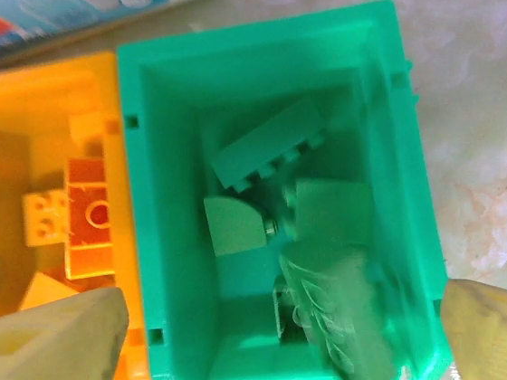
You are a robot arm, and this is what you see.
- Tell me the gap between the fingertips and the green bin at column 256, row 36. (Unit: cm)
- About 10.8 cm straight-line.
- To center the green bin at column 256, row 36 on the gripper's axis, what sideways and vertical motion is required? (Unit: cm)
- The sideways and vertical offset from the gripper's axis to the green bin at column 256, row 36 is 1.0 cm left and 5.8 cm up.
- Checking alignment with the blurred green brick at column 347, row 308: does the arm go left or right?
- Confirmed: right.
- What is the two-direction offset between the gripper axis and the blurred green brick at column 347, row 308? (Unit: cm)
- It's 2.7 cm right and 4.3 cm down.
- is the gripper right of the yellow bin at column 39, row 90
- Yes
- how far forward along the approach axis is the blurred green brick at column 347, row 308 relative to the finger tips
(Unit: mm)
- 38 mm along the approach axis.
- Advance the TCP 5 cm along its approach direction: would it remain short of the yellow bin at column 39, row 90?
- Yes
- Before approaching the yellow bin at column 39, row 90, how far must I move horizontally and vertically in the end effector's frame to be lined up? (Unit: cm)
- Move the gripper 11.4 cm left and 3.4 cm up.
